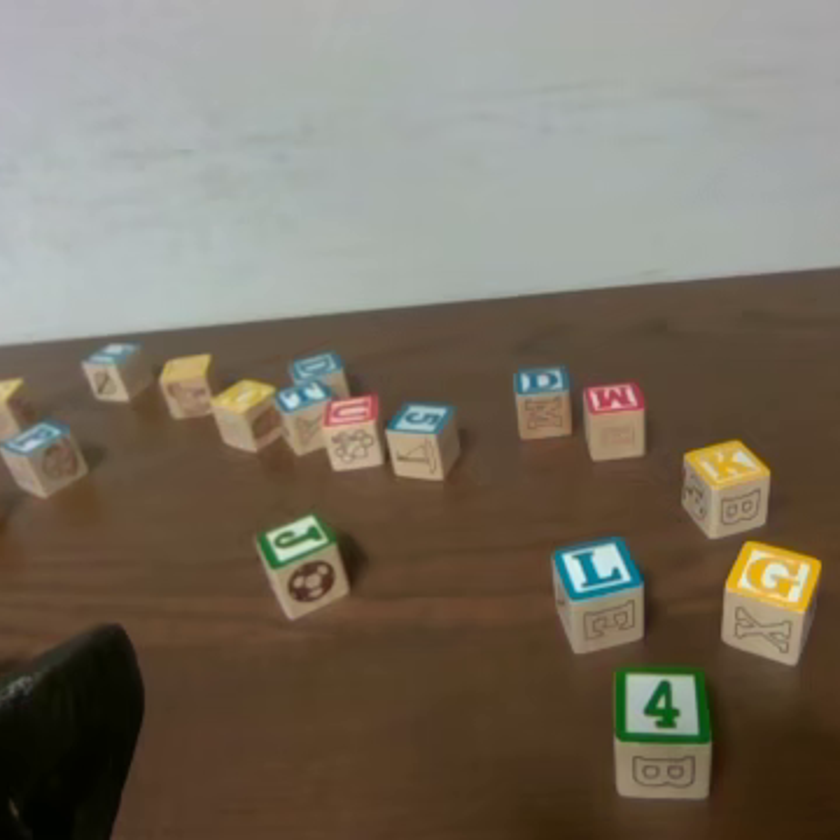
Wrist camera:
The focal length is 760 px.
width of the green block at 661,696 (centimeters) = 3.0
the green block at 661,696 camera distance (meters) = 0.249
